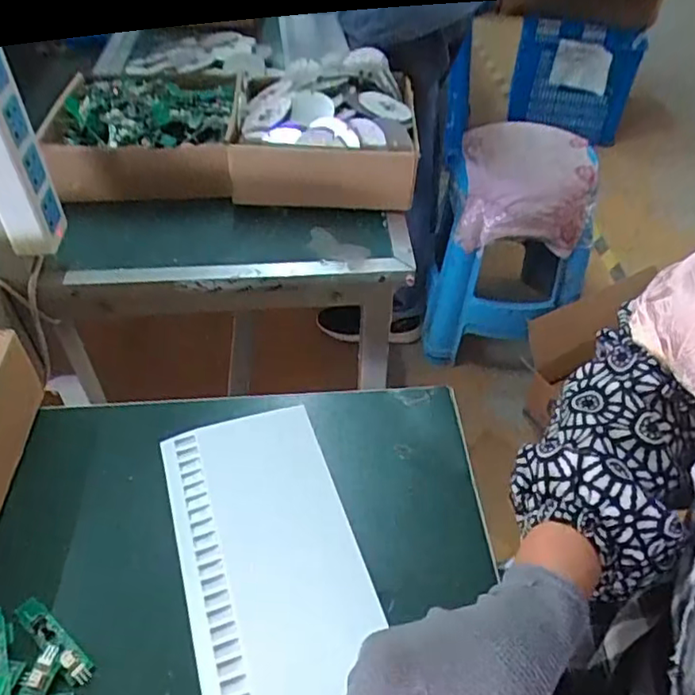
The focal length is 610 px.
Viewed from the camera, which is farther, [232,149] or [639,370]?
[232,149]

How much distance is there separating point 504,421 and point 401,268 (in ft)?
3.033

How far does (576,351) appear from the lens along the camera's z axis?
142.9cm

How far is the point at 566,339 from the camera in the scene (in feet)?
4.614

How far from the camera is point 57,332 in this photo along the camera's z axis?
622 millimetres

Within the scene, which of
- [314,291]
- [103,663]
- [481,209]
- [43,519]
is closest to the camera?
[103,663]

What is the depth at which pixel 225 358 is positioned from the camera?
0.697 m

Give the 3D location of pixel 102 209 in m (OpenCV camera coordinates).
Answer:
(-0.269, -0.152, 0.668)

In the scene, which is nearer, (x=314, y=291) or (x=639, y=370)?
(x=639, y=370)

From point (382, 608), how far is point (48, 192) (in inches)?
17.70

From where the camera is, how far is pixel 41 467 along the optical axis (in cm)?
44.0

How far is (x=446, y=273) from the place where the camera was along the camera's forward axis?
56.66 inches

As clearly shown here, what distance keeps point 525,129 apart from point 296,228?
0.915 m

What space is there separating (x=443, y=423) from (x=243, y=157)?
346 millimetres

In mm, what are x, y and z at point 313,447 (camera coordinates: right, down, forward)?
(-25, 73, 445)

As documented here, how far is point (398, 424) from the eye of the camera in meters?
0.467

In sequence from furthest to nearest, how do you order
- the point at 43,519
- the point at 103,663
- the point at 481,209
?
the point at 481,209, the point at 43,519, the point at 103,663

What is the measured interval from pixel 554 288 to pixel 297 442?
109.1 centimetres

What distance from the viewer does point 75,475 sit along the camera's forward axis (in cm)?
45.1

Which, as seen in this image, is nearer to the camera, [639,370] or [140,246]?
[639,370]

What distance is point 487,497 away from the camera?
1.315m

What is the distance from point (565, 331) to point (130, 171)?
1060 millimetres

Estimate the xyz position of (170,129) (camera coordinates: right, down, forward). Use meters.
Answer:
(-0.187, -0.230, 0.644)
